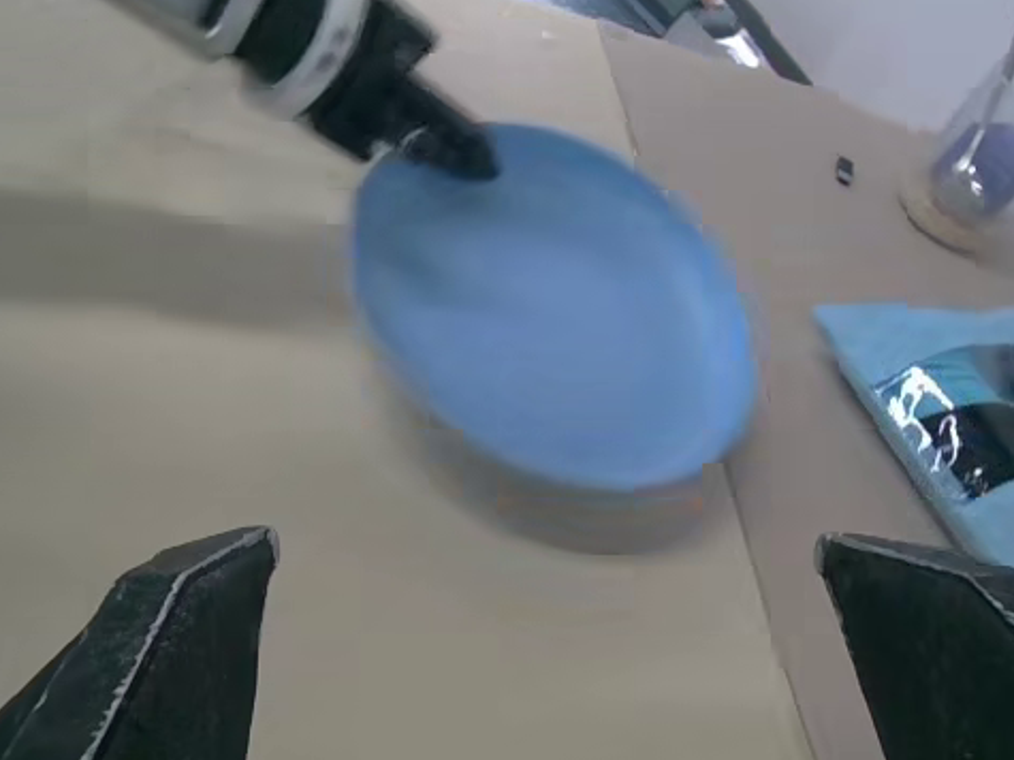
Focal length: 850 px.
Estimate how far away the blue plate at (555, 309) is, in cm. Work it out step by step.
Real size ≈ 20.0 cm
Edges: (370, 172), (734, 441)
Apparent size = √((734 - 370)² + (441 - 172)²) = 453 px
Depth = focal length · real size / apparent size = 850 · 20.0 / 453 = 37.5 cm
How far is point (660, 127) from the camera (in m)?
0.591
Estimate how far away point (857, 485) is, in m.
0.433
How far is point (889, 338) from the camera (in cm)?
45.5
